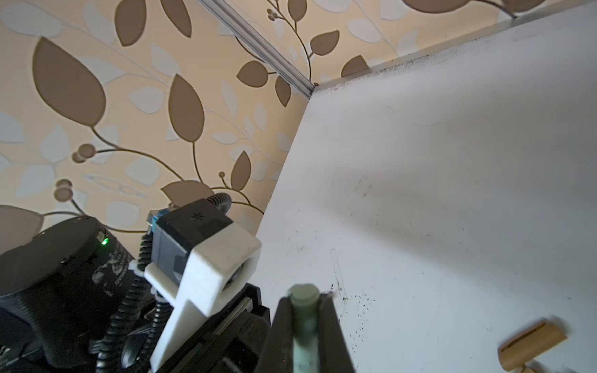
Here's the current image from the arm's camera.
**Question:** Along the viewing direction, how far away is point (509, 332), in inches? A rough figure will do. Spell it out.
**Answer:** nine inches

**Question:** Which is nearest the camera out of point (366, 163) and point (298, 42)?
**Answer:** point (366, 163)

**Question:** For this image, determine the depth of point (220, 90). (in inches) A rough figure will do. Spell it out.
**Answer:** twenty-four inches

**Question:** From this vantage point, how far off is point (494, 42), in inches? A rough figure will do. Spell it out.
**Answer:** thirteen inches

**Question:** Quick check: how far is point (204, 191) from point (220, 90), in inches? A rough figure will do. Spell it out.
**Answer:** ten inches

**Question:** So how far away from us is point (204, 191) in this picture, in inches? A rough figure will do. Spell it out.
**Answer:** twenty-five inches

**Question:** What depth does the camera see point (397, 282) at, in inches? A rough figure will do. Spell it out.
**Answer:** thirteen inches

